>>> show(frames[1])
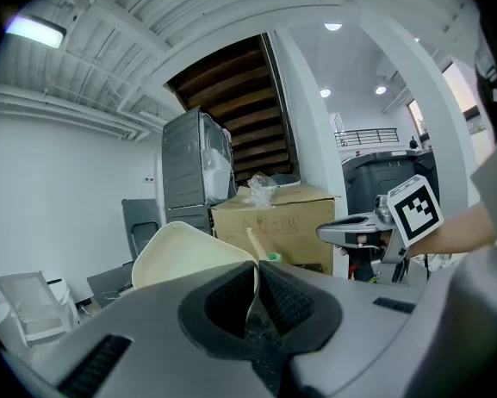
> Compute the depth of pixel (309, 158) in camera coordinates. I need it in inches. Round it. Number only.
40
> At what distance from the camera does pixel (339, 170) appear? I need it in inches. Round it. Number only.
23
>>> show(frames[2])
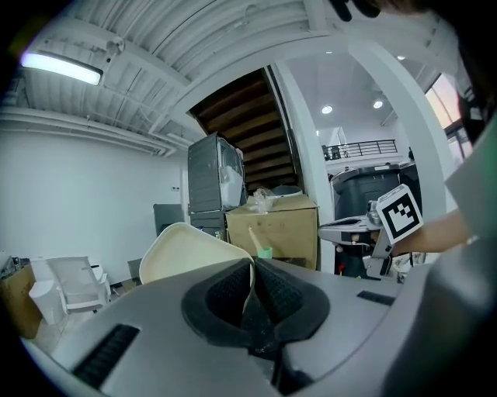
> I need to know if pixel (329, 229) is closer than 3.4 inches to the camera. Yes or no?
No.
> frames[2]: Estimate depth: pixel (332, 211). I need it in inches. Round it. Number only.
26
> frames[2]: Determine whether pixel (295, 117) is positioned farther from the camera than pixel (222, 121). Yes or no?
No.
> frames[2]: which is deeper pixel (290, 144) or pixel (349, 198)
pixel (290, 144)
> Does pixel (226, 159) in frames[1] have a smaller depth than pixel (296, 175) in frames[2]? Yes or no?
Yes.
